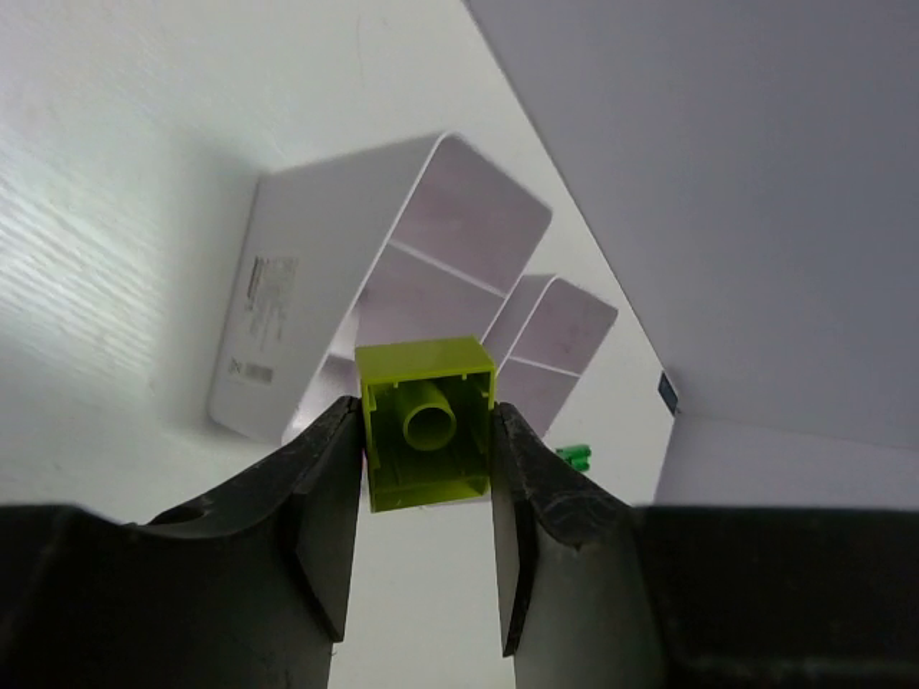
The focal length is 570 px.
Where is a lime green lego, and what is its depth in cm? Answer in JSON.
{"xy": [425, 391], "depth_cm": 13.9}
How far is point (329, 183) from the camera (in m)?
0.27
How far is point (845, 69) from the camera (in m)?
0.36
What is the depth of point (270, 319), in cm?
27.6
